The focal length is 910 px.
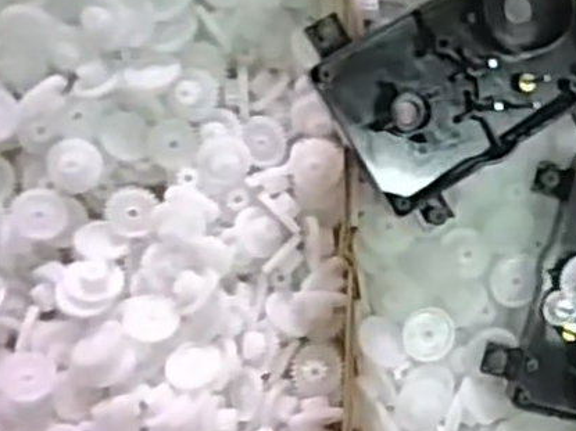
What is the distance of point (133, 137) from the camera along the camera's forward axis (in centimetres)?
38.1

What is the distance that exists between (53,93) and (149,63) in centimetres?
3.7

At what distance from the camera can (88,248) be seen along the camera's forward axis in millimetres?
375

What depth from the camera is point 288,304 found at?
1.190 feet

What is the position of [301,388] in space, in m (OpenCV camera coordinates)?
(0.006, 0.069, 0.366)

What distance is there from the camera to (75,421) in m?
0.373

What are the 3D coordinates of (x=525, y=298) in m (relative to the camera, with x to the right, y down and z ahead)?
(0.092, 0.033, 0.347)

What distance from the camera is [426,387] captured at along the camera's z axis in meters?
0.344

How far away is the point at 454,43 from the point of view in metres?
0.326

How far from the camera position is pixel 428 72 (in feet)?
1.077

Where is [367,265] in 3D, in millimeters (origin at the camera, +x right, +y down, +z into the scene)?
(31, 19, 353)

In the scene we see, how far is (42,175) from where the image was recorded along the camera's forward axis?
15.05 inches

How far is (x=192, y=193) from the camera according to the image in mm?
374
